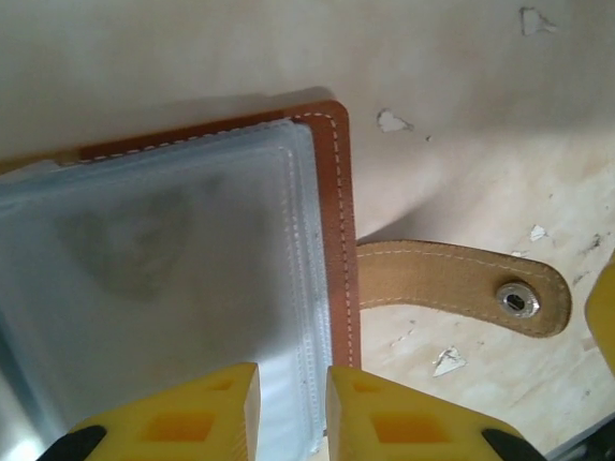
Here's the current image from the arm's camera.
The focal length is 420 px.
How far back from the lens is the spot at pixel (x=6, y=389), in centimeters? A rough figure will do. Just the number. 8
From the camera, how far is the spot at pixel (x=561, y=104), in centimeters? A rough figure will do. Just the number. 14
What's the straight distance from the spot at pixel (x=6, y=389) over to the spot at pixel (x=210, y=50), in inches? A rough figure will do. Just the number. 3
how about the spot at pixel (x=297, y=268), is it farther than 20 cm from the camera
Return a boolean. False
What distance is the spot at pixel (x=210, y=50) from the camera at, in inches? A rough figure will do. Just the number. 3
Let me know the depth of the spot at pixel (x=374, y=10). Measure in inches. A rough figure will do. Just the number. 4
